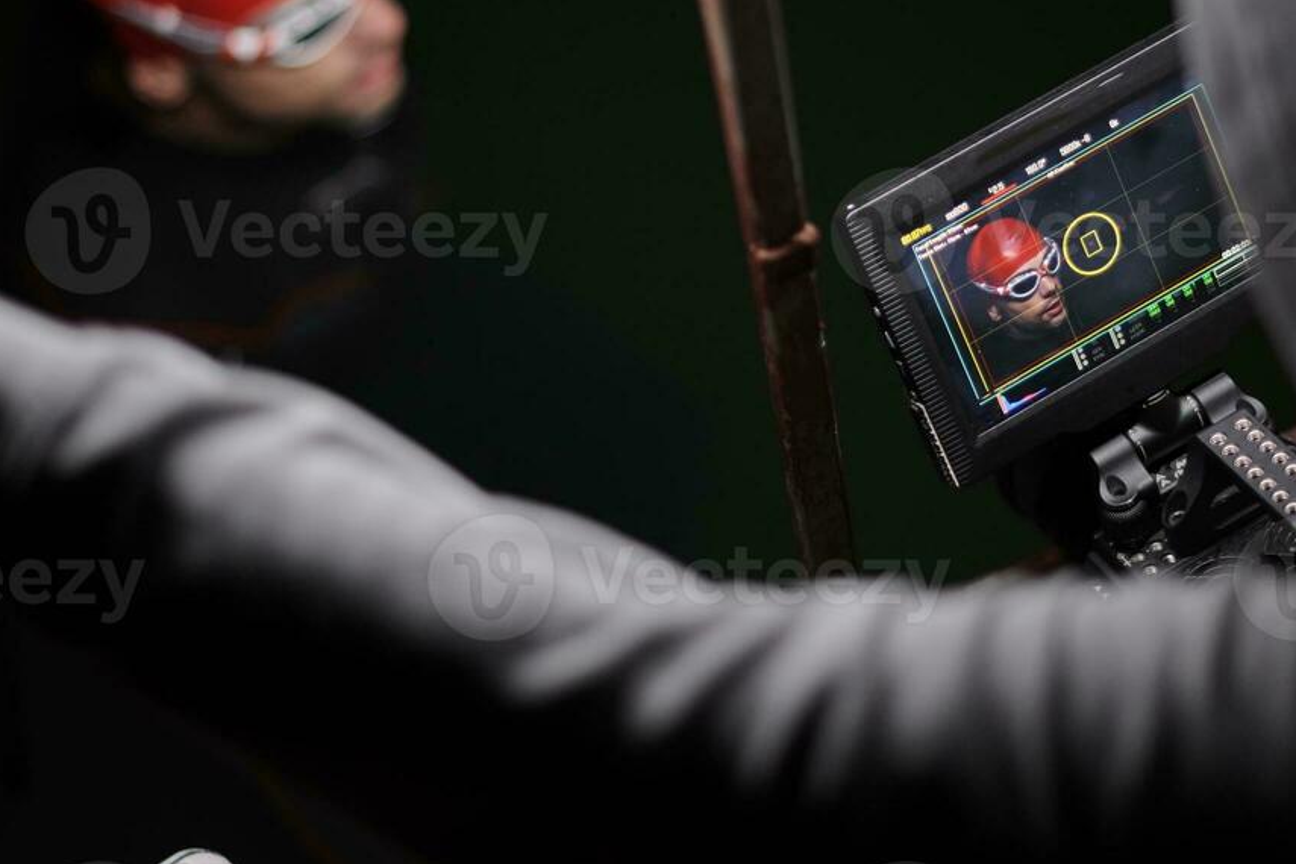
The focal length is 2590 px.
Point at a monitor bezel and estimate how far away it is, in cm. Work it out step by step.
Pixel: (919, 337)
Edge pixels: (960, 484), (1155, 34)
Apparent size = √((1155 - 960)² + (484 - 34)²) = 490 px
Physical size ≈ 17.8 cm
Distance from the camera = focal length × physical size / apparent size = 2590 × 17.8 / 490 = 94.1 cm
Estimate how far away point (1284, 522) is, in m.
0.956
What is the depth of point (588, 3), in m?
1.139
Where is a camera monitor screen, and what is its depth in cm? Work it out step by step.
Pixel: (1055, 261)
Edge pixels: (913, 403), (1207, 109)
Apparent size = √((1207 - 913)² + (403 - 109)²) = 416 px
Physical size ≈ 15.2 cm
Distance from the camera = focal length × physical size / apparent size = 2590 × 15.2 / 416 = 94.6 cm
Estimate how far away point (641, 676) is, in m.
0.471
